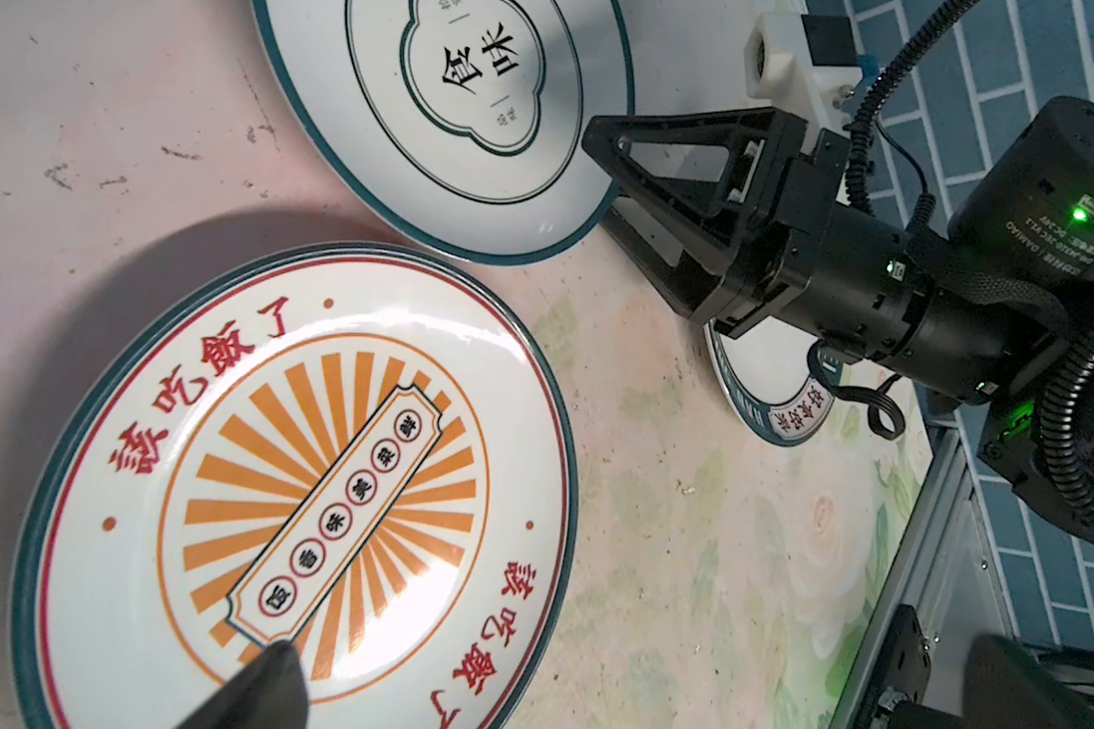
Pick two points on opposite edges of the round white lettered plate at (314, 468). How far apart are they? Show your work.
Real size ≈ 18.2 cm
Edge pixels: (30, 513), (571, 548)
Size in pixels = √((571 - 30)² + (548 - 513)²) = 542 px
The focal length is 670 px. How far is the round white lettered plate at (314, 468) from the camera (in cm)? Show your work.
Distance from the camera = focal length × real size / size in pixels = 670 × 18.2 / 542 = 22.5 cm
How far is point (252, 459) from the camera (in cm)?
21.6
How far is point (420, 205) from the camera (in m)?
0.270
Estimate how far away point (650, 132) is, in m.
0.265
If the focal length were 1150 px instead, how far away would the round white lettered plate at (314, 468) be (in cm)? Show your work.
Distance from the camera = focal length × real size / size in pixels = 1150 × 18.2 / 542 = 38.6 cm
